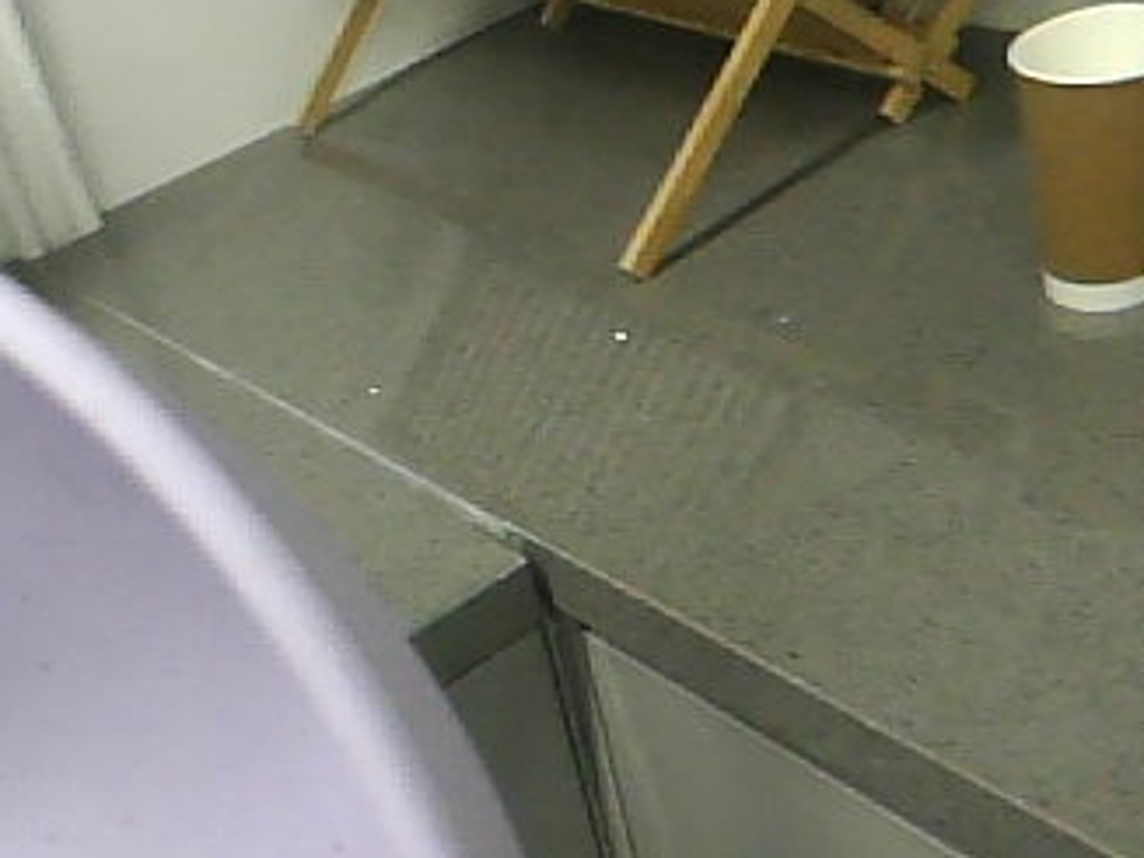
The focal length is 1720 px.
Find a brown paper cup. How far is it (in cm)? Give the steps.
Pixel: (1100, 71)
Edges: (1103, 5), (1103, 309)
Size in the image = 309 - 5 = 304 px
Physical size ≈ 15.1 cm
Depth = focal length · physical size / size in the image = 1720 · 15.1 / 304 = 85.4 cm
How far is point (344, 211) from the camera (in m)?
1.215
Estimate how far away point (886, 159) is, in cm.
110.0
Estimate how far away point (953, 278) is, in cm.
95.6
